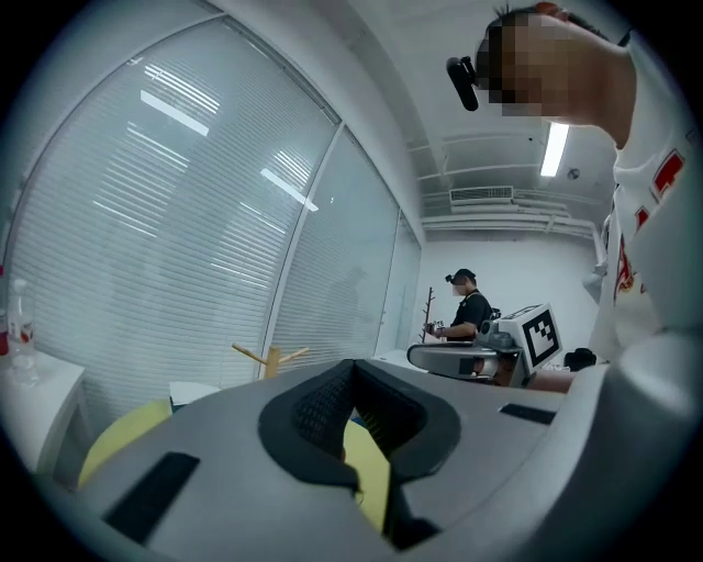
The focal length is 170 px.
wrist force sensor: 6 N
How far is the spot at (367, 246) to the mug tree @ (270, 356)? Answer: 110.3 cm
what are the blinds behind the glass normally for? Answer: They block light and give privacy.
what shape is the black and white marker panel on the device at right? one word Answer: Square
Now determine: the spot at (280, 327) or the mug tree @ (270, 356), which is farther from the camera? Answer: The spot at (280, 327)
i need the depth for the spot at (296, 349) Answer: 78.7 cm
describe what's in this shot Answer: A fisheye wrist view over a gripper shows a bright room with blinds behind glass panels, a wooden rack, and two people wearing head-mounted gear.
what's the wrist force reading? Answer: 6 N
